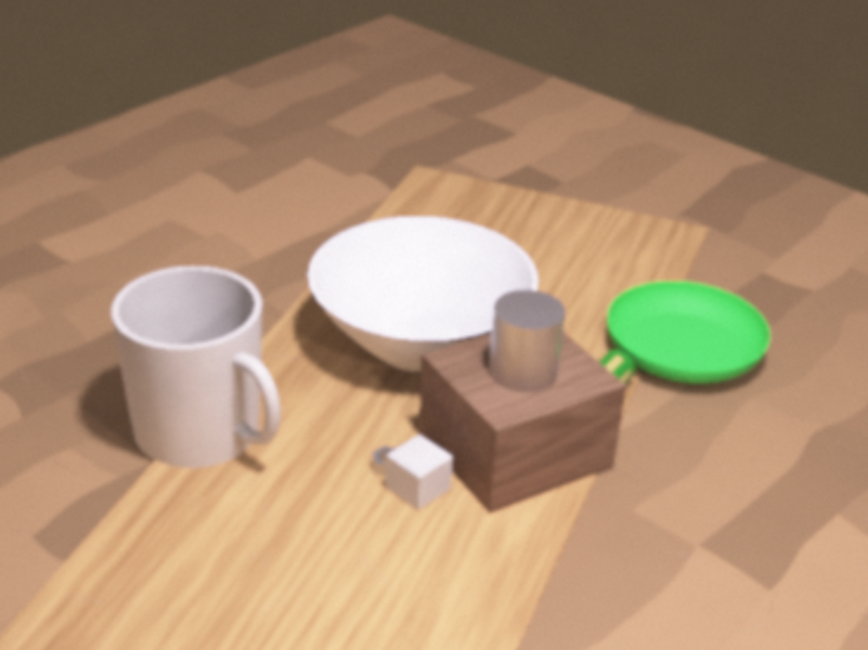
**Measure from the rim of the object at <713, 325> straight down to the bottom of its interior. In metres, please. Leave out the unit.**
0.020

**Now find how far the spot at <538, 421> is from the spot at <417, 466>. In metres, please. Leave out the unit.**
0.082

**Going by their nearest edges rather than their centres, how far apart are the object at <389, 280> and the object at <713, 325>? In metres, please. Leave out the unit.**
0.068

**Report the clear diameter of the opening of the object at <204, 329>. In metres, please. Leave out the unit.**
0.089

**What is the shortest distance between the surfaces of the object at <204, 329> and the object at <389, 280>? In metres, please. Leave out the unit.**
0.058

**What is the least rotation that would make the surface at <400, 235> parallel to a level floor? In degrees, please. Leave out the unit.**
60

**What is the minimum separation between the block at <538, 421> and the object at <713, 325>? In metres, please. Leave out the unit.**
0.071

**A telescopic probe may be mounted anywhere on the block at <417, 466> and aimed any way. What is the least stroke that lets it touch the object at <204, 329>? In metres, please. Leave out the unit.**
0.072

